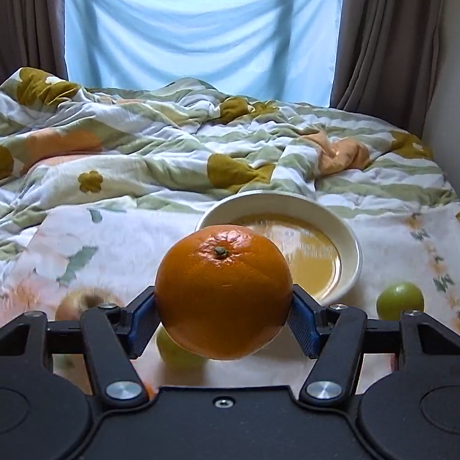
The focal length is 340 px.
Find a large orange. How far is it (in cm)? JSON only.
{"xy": [222, 295], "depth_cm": 11.2}
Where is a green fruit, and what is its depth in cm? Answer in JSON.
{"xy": [401, 296], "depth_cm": 30.9}
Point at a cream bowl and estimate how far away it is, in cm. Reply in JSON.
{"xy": [230, 210], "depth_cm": 44.0}
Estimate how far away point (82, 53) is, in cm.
141.8
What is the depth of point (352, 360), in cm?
7.2
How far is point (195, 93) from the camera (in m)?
1.222
